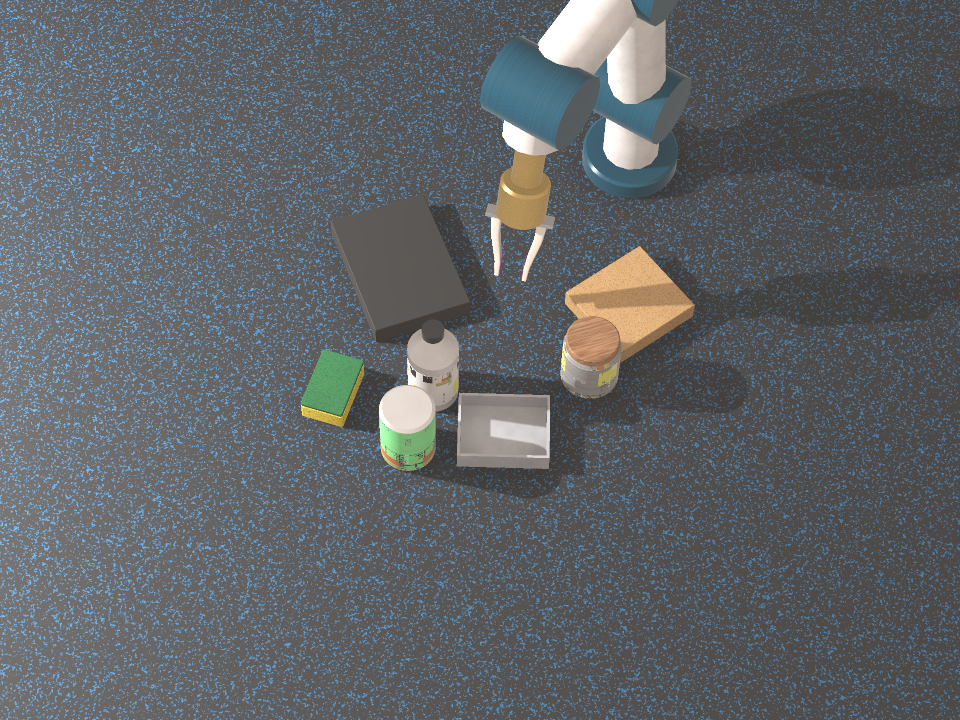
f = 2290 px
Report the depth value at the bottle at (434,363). 3.02 metres
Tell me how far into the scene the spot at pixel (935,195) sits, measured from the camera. 3.32 metres
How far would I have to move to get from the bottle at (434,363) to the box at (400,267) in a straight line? 0.23 metres
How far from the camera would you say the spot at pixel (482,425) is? 3.11 metres
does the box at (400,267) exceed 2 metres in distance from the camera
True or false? true
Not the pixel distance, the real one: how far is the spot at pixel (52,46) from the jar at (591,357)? 1.00 metres
